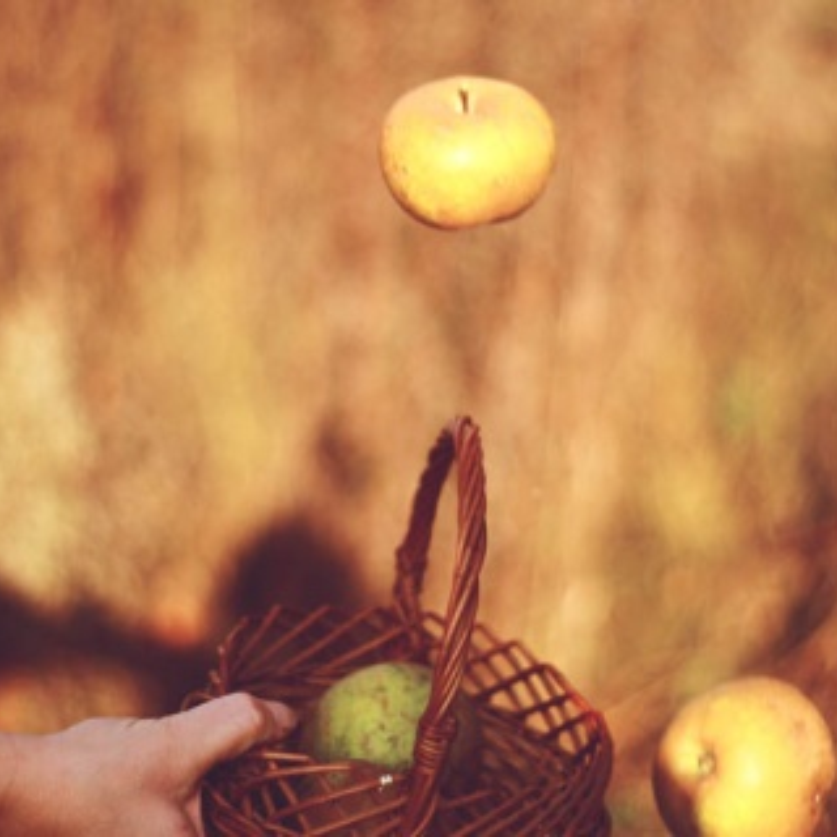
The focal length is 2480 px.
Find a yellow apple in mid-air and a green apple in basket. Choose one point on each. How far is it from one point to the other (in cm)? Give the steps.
Yellow apple in mid-air: pixel (466, 150), depth ≈ 105.3 cm
Green apple in basket: pixel (385, 720), depth ≈ 102.1 cm
Gap across the image ≈ 24.0 cm
Depth gap = 105.3 - 102.1 = 3.2 cm
Total distance = sqrt(gap across the image^2 + depth gap^2) = sqrt(24.0^2 + 3.2^2) = 24.2 cm
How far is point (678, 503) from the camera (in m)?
1.227
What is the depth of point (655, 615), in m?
1.244
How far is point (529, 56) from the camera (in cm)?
121.3
